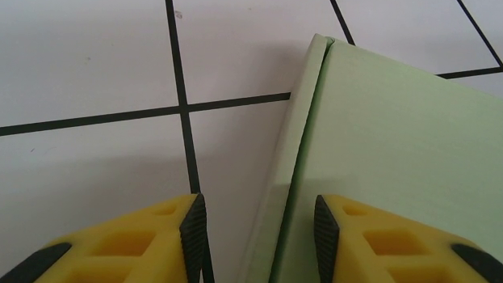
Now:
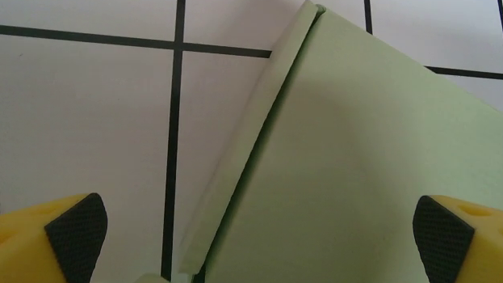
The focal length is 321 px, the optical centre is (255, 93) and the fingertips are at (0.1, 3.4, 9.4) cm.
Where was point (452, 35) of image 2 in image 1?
[436, 44]
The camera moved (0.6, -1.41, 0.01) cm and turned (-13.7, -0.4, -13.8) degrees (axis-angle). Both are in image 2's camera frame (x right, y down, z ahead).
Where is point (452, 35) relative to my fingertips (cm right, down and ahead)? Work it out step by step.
Same point in image 1: (436, 44)
Lens distortion: small
Corrected for the turn = (436, 44) rotated by (13.7, 0.4, 13.8) degrees = (465, 10)
Shift in y = 10 - 35 = -25 px
Pixels from centre = 10 - 93 = -83 px
Depth = (focal length · move down - pixels from centre · move ahead) / shift = (321 · (-1.41) - (-83) · 0.01) / (-25) = (-452.61 - (-0.83)) / (-25) = -451.78 / (-25) = 18.1 cm
Right of the camera ≈ 11.3 cm
Down from the camera ≈ -3.3 cm
Offset = (right, down, depth) - fingertips = (11.3, -3.3, 18.1) - (0.1, 3.4, 9.4) = (11.2, -6.7, 8.7) cm
Between the fingers? no
